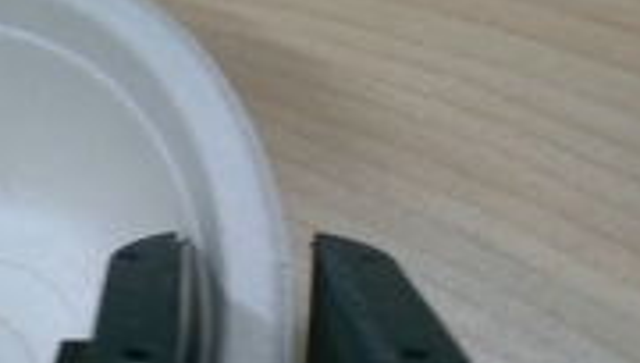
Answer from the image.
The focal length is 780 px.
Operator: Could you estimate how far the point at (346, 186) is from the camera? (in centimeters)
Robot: 14.6 cm.
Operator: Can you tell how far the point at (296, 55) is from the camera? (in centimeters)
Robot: 16.1 cm.
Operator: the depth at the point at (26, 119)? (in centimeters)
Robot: 13.2 cm.
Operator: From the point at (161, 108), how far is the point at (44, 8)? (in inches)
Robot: 1.2 in.
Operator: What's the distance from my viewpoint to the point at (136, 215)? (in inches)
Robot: 4.9 in.
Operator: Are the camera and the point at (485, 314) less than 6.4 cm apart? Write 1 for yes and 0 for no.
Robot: 0
